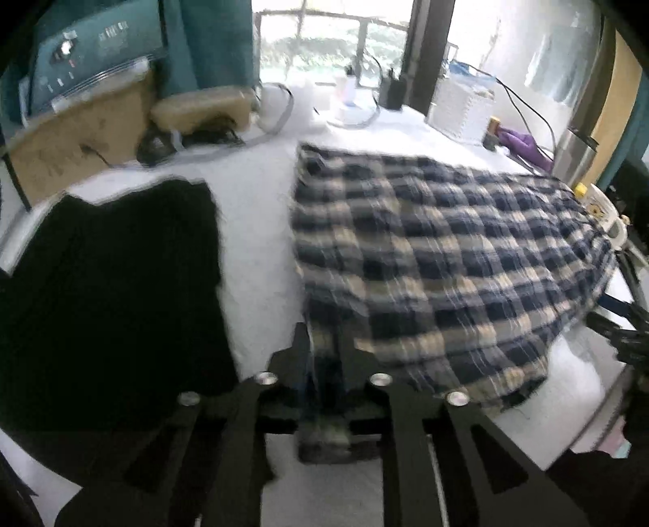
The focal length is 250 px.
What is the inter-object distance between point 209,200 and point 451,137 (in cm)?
46.1

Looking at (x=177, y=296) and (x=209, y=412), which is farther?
(x=177, y=296)

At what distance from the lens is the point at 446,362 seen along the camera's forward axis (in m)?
0.130

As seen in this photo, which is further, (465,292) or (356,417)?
(465,292)

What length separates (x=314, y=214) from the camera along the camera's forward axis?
203 millimetres

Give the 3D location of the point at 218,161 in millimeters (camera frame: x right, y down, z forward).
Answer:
(-128, -131, 265)

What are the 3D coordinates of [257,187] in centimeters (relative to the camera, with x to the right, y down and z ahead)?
(-6.6, -8.1, 23.6)

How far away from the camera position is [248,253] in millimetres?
184

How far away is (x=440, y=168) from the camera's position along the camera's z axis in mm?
270

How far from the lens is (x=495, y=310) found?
15.7 cm

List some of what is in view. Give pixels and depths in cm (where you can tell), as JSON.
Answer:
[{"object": "cardboard box", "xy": [77, 138]}, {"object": "pants", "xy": [438, 260], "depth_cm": 18.4}, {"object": "black garment", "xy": [110, 292], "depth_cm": 13.0}]

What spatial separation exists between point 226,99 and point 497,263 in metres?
0.395

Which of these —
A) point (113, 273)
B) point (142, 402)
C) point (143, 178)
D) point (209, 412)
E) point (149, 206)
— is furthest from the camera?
point (143, 178)

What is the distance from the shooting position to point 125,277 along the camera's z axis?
0.457 feet

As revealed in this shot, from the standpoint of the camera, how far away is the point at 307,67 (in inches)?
59.29

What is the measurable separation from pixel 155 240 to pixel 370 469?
0.215m

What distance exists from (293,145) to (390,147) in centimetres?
14.3

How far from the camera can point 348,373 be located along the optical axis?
81 millimetres
